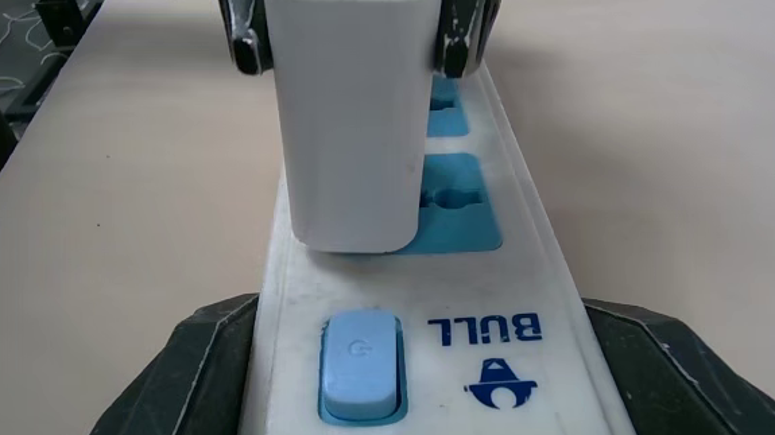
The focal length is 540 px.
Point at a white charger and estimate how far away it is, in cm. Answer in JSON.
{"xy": [349, 86], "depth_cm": 7.3}
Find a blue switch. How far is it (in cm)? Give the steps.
Pixel: (357, 366)
Endpoints: (319, 366), (400, 368)
Apparent span = √((400 − 319)² + (368 − 366)²) = 81 px
Physical span ≈ 1.1 cm
Distance from the camera = focal length × physical span ÷ apparent span = 540 × 1.1 ÷ 81 = 7.3 cm
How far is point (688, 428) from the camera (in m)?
0.063
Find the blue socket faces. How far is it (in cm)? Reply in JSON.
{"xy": [458, 190], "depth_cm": 10.8}
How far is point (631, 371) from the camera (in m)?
0.075
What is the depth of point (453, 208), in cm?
11.1
